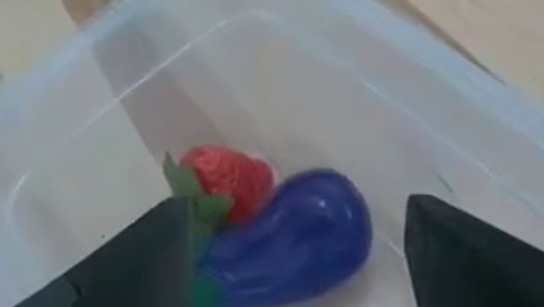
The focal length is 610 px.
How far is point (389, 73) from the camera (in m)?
0.170
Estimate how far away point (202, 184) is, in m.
0.204
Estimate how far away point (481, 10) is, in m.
0.260
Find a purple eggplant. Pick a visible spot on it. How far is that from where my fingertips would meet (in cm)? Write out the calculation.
Where the fingertips would meet: pixel (301, 217), depth: about 10.9 cm
Purple eggplant: pixel (279, 261), depth: about 17.7 cm
Forward = object depth - fingertip depth = 17.7 - 10.9 = 6.8 cm
Right of the fingertips: about 0.0 cm
Down from the fingertips: about 2.4 cm
Straight-line distance = sqrt(forward^2 + right^2 + down^2) = sqrt(6.8^2 + 0.0^2 + 2.4^2) = 7.2 cm
